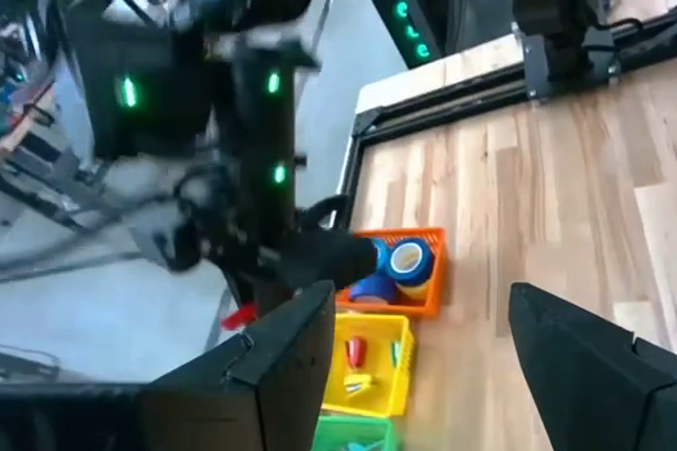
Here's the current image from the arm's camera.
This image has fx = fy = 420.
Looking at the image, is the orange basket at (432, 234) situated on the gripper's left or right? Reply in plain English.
For alignment with the orange basket at (432, 234), the direction of travel is right.
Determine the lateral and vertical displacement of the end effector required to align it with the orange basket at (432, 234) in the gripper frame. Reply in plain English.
In the gripper's frame, pointing the fingers straight at the orange basket at (432, 234) calls for a shift of 4.6 centimeters right and 12.8 centimeters down.
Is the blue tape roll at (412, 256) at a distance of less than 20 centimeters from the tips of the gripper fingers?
No
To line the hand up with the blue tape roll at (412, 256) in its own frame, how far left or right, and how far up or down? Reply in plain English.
To center the blue tape roll at (412, 256) on the tool axis, the gripper moves 2.0 centimeters right and 15.3 centimeters down.
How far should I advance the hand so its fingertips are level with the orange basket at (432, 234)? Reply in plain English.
Measured along the approach axis, the fingertips are short of the orange basket at (432, 234) by 41.5 centimeters.
